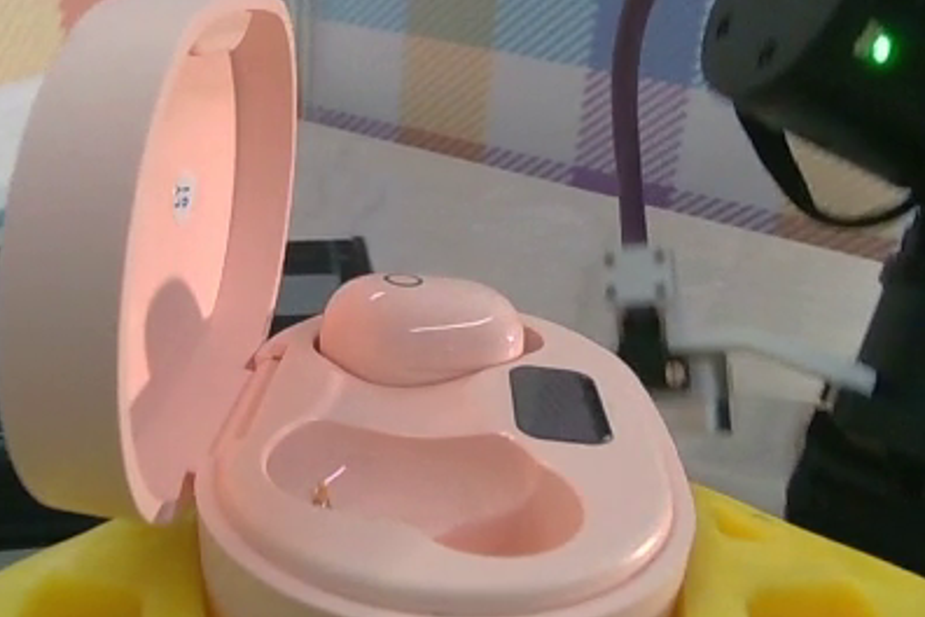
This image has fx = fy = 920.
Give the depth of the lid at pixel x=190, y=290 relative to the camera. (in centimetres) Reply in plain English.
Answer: Relative to the camera, the lid at pixel x=190, y=290 sits at a depth of 9.4 centimetres.
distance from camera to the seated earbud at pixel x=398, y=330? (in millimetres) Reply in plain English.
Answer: In this image, the depth of the seated earbud at pixel x=398, y=330 is roughly 87 millimetres.
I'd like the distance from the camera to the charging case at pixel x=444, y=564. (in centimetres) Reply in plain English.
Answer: The charging case at pixel x=444, y=564 has a depth from the camera of 5.8 centimetres.
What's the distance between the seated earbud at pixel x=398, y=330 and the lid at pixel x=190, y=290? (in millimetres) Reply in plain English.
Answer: The vector from the seated earbud at pixel x=398, y=330 to the lid at pixel x=190, y=290 has a length of 23 millimetres.
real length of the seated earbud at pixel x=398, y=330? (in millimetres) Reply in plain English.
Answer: The maximum extent of the seated earbud at pixel x=398, y=330 is roughly 20 millimetres.
